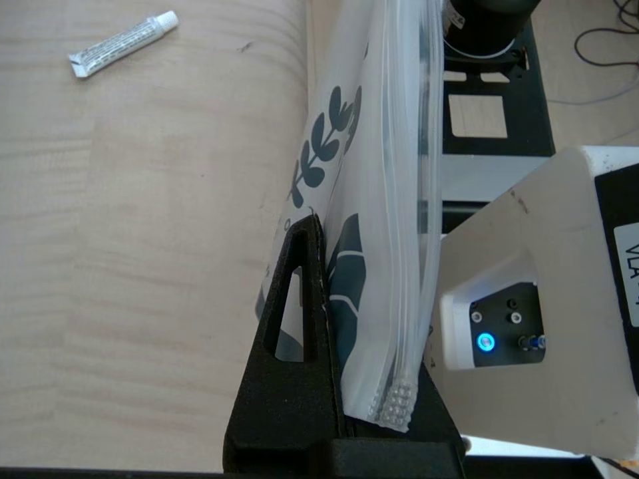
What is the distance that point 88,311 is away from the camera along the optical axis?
21.8 centimetres

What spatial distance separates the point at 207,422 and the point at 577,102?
139.7 cm

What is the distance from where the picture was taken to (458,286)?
347mm

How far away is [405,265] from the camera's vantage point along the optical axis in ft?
0.260

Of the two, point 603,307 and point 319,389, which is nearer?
point 319,389

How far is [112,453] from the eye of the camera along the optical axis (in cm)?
20.1

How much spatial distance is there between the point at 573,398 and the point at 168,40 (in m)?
0.300

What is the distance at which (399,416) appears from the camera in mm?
74

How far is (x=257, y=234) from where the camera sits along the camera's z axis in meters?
0.246

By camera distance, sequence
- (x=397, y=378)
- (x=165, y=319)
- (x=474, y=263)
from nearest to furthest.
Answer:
(x=397, y=378) → (x=165, y=319) → (x=474, y=263)

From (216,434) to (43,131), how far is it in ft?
0.652

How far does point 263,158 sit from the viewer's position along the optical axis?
26.2 cm

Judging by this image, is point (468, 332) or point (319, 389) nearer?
point (319, 389)

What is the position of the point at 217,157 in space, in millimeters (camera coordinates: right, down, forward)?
(-61, -49, 256)

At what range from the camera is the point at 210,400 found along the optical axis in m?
0.215

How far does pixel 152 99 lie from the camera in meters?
0.262

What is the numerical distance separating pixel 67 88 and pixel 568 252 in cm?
29.0

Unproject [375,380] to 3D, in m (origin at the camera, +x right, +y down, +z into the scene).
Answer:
(0.009, 0.024, 0.076)

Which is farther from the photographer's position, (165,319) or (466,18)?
(466,18)

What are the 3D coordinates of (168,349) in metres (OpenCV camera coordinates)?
(-0.078, 0.057, 0.219)

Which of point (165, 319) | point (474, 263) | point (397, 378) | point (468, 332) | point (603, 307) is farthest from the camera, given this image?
point (468, 332)

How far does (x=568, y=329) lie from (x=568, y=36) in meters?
1.431

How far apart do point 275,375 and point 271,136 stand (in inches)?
8.17
